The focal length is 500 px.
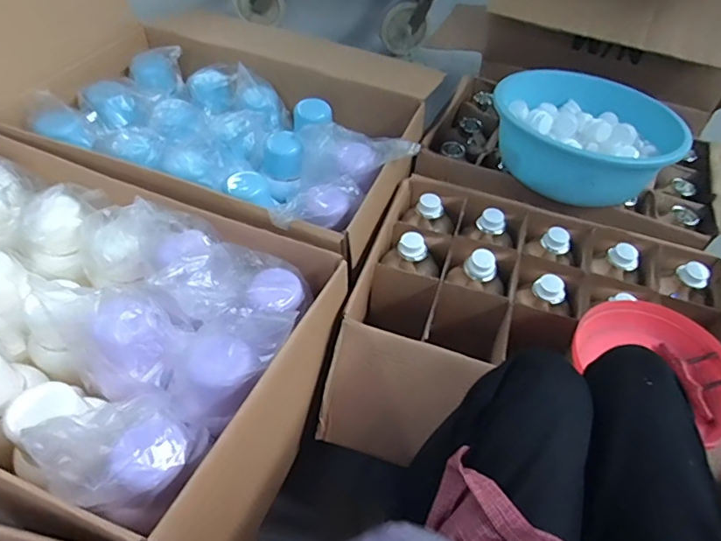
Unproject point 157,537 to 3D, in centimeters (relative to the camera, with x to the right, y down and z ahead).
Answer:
(-21.4, 28.4, 55.1)

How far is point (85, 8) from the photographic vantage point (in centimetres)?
108.2

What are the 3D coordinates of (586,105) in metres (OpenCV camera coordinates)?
(0.484, -0.353, 1.034)

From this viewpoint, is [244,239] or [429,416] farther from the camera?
[244,239]

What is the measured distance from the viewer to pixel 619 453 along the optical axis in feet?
1.459

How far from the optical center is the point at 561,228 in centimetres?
88.6

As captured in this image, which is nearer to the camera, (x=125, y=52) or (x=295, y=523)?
(x=295, y=523)

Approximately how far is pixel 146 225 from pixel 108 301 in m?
0.143

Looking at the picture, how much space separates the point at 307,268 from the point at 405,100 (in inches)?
18.28

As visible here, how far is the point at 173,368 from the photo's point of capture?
664mm

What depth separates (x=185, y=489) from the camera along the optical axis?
0.584m

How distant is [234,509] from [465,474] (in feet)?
1.084

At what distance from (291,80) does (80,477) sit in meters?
0.891

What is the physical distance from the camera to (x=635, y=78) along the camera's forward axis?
1.204 metres

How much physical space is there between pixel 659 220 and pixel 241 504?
2.881 ft

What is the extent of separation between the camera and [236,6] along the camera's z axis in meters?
1.784

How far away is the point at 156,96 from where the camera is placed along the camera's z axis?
107.0cm

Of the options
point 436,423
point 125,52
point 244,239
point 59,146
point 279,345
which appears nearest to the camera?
point 279,345

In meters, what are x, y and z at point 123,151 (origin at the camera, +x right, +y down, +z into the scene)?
(-0.406, -0.205, 0.897)

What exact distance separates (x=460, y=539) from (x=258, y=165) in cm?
79.8

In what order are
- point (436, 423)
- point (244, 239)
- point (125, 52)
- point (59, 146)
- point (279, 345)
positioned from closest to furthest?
point (279, 345) < point (436, 423) < point (244, 239) < point (59, 146) < point (125, 52)

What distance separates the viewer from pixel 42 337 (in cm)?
73.3
